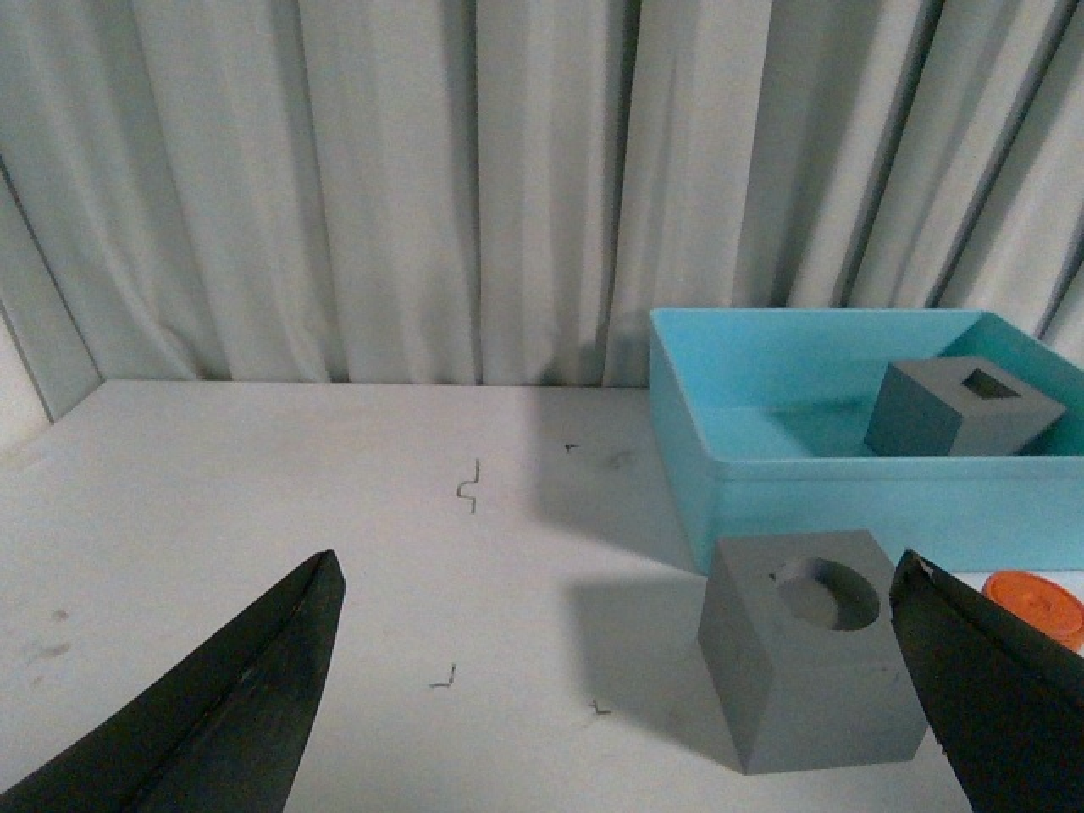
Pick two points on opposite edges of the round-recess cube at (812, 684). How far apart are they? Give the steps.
Actual span ≈ 11.9 cm
Edges: (798, 533), (820, 768)
Span in pixels = √((820 − 798)² + (768 − 533)²) = 236 px
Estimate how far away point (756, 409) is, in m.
0.645
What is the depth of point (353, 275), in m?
0.601
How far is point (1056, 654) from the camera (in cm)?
7.7
